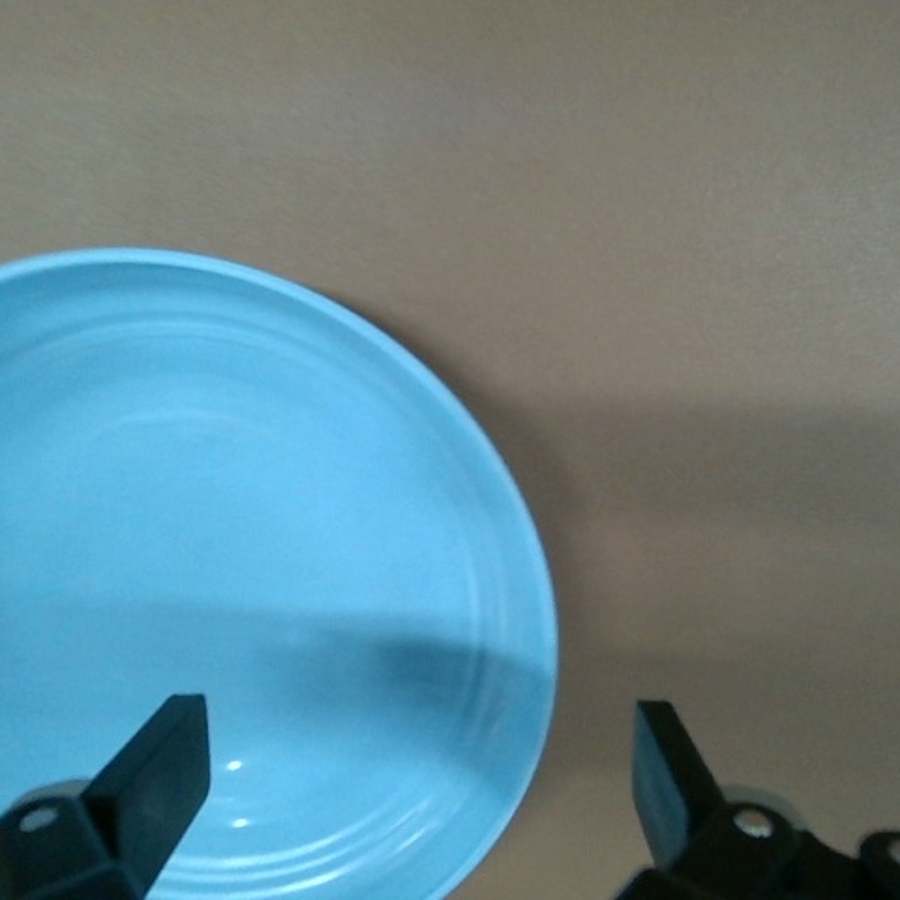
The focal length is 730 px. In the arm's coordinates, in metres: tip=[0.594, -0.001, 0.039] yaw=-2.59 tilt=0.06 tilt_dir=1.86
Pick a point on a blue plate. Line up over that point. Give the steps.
Blue plate: pixel (164, 477)
Where the gripper would land: (436, 650)
Gap right in the image ≈ -0.071 m
Gap up in the image ≈ 0.048 m
Image right, in the arm's axes = (cos(yaw), sin(yaw)) = (cos(-2.59), sin(-2.59)) = (-0.852, -0.524)
Image up, in the arm's axes = (-sin(yaw), cos(yaw)) = (0.524, -0.852)
Move = gap right × image right + gap up × image up = -0.071 × (-0.852, -0.524) + 0.048 × (0.524, -0.852) = (0.086, -0.004) m
Target = tip + move = (0.594, -0.001) + (0.086, -0.004) = (0.680, -0.005) m
Length of the move = √(0.086² + (-0.004)²) = 0.086 m
Lined up before the move (within 0.02 m)? 0.086 ≥ 0.02, so no
